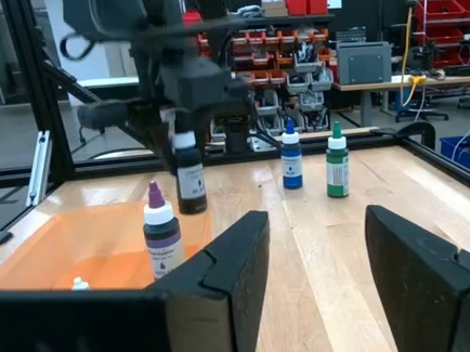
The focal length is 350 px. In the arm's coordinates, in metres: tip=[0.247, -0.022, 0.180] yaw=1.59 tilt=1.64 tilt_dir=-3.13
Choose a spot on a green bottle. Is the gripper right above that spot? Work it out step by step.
Green bottle: pixel (337, 161)
Spot straight below the gripper: below the image
Offset right in the image: about 0.061 m
Offset up in the image: about 0.408 m
Image right, in the arm's axes = (cos(yaw), sin(yaw)) = (cos(1.59), sin(1.59)) = (-0.019, 1.000)
Image up, in the arm's axes = (-sin(yaw), cos(yaw)) = (-1.000, -0.019)
Move = offset right * image right + offset up * image up = 0.061 * (-0.019, 1.000) + 0.408 * (-1.000, -0.019) = (-0.409, 0.053) m
New position = tip + move = (0.247, -0.022) + (-0.409, 0.053) = (-0.162, 0.031) m
Distance to move = sqrt((-0.409)^2 + 0.053^2) = 0.412 m
Lined up (within 0.02 m)? 0.412 >= 0.02, so no
